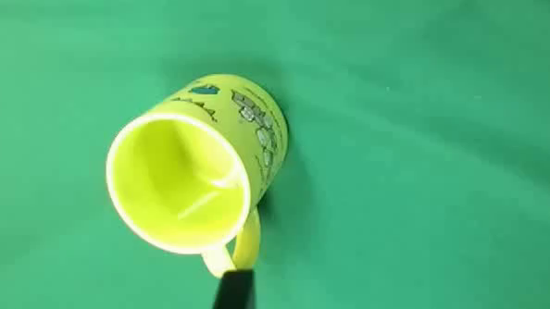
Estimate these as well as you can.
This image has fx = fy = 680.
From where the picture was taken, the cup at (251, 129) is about 404 mm away.
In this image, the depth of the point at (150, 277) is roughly 528 mm.
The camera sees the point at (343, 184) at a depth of 462 mm.
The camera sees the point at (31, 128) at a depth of 509 mm.
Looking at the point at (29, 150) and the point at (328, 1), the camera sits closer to the point at (328, 1).
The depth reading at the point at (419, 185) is 449 mm.
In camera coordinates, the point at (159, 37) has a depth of 461 mm.
